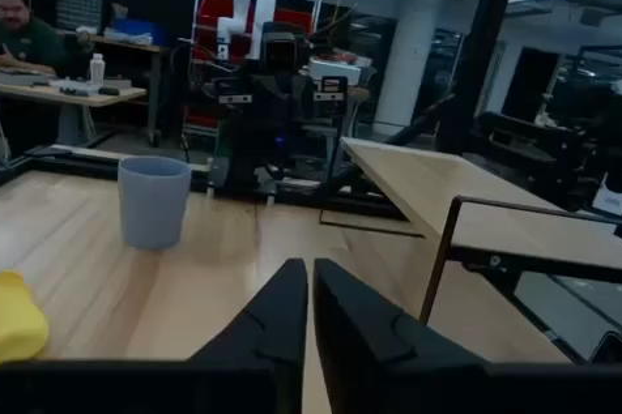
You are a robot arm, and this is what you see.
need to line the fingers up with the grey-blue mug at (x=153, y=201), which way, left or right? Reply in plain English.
Measured against the claw, the grey-blue mug at (x=153, y=201) lies left.

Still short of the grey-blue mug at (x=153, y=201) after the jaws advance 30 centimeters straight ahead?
yes

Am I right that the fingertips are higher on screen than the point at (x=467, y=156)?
No.

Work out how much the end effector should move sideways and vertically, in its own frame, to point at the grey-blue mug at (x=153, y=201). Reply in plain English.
The in-plane displacement from the gripper axis to the grey-blue mug at (x=153, y=201) amounts to 15.8 centimeters to the left and 10.6 centimeters down.

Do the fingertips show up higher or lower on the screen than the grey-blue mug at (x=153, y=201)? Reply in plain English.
The fingertips are lower in the photo.

